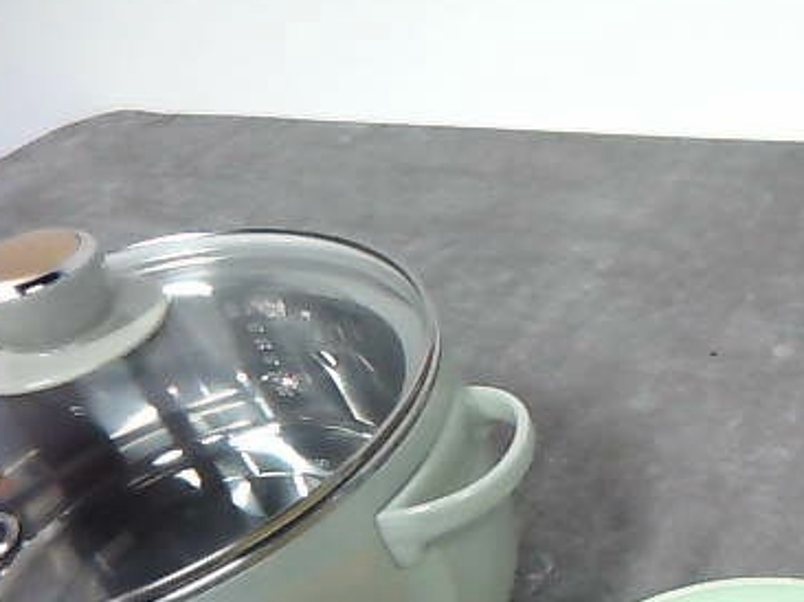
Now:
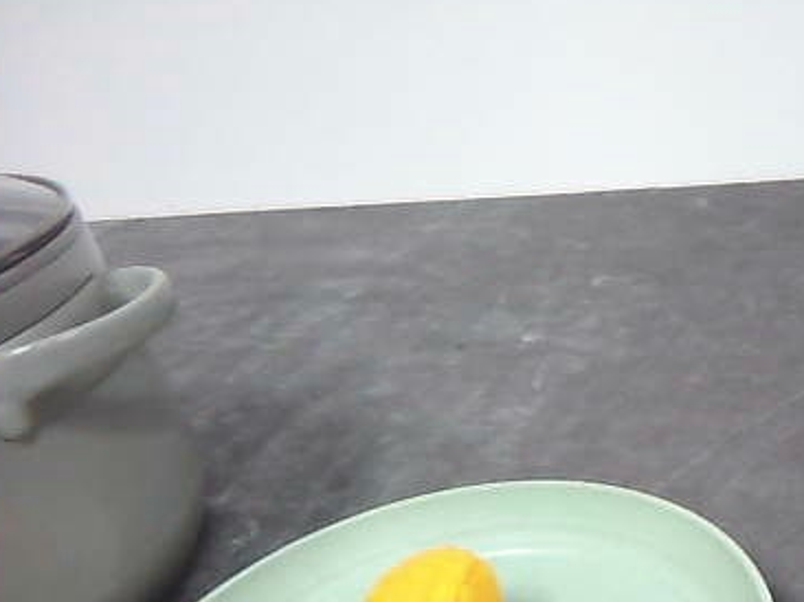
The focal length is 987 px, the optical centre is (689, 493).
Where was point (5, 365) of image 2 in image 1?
[409, 519]
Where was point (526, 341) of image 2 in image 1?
[778, 356]
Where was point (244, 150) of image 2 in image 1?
[488, 69]
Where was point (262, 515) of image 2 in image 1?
[554, 549]
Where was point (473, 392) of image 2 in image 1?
[731, 419]
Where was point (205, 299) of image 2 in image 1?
[463, 253]
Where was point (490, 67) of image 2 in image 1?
[745, 7]
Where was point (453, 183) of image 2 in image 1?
[691, 120]
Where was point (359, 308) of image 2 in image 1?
[610, 286]
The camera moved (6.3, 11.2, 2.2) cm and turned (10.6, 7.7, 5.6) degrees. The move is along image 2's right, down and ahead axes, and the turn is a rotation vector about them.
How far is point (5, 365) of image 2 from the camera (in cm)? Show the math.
In image 1: (409, 519)
Lens distortion: small
Corrected for the turn = (409, 519) rotated by (-10.6, -7.7, -5.6) degrees = (263, 747)
Parallax in y = 747 - 365 = 382 px
Pixels from centre = 747 - 493 = 254 px
Depth = (focal length * move down - pixels from centre * move ahead) / parallax = (987 * 11.2 - 254 * 2.2) / 382 = (11054.4 - 558.8) / 382 = 10495.6 / 382 = 27.5 cm
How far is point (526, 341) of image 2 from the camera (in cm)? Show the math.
In image 1: (778, 356)
Lens distortion: small
Corrected for the turn = (778, 356) rotated by (-10.6, -7.7, -5.6) degrees = (640, 538)
Parallax in y = 538 - 341 = 197 px
Pixels from centre = 538 - 493 = 45 px
Depth = (focal length * move down - pixels from centre * move ahead) / parallax = (987 * 11.2 - 45 * 2.2) / 197 = (11054.4 - 99) / 197 = 10955.4 / 197 = 55.6 cm
